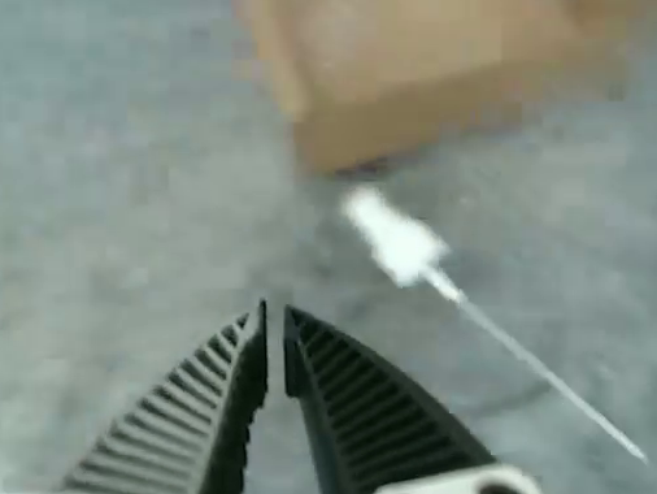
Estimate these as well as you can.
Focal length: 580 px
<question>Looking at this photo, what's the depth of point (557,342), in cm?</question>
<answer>21.0</answer>
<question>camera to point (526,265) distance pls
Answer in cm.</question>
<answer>21.9</answer>
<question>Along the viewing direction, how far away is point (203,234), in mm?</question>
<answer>230</answer>
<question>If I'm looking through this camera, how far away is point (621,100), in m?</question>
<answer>0.234</answer>
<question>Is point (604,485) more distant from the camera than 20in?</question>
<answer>no</answer>
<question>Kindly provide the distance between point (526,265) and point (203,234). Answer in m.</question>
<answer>0.124</answer>
